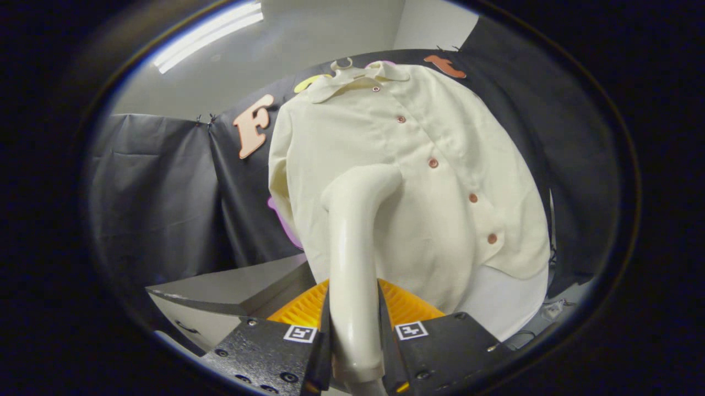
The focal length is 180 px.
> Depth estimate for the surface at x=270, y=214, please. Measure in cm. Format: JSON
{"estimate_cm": 66.1}
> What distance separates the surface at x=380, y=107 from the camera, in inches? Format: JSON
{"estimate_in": 10.6}
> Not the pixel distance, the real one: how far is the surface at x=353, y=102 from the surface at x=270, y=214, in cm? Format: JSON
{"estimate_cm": 57.4}
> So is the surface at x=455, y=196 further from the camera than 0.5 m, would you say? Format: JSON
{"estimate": false}
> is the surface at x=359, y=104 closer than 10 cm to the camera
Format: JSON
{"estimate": false}
